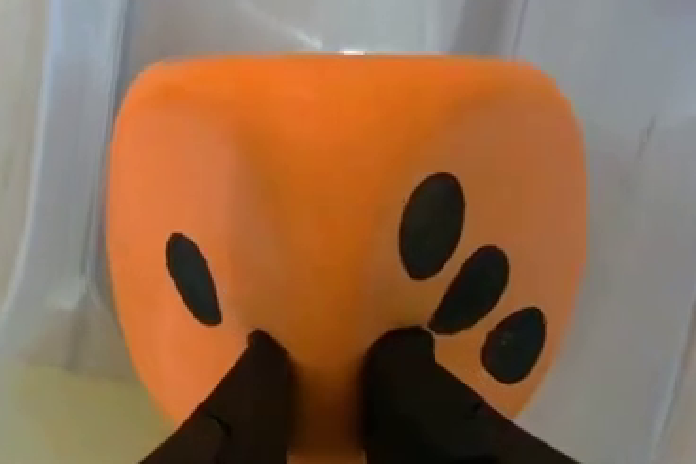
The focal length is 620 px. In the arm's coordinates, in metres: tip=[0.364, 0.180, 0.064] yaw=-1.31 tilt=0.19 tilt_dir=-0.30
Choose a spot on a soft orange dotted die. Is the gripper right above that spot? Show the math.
Soft orange dotted die: pixel (348, 222)
Where the gripper would land: (266, 262)
Offset right in the picture ≈ 0.000 m
Offset up in the picture ≈ 0.027 m
Picture right, in the arm's axes = (cos(yaw), sin(yaw)) = (cos(-1.31), sin(-1.31)) = (0.258, -0.966)
Picture up, in the arm's axes = (-sin(yaw), cos(yaw)) = (0.966, 0.258)
Move = offset right * picture right + offset up * picture up = 0.000 * (0.258, -0.966) + 0.027 * (0.966, 0.258) = (0.026, 0.007) m
New position = tip + move = (0.364, 0.180) + (0.026, 0.007) = (0.390, 0.187) m
Length of the move = sqrt(0.026^2 + 0.007^2) = 0.027 m
Lined up (within 0.02 m)? 0.027 >= 0.02, so no
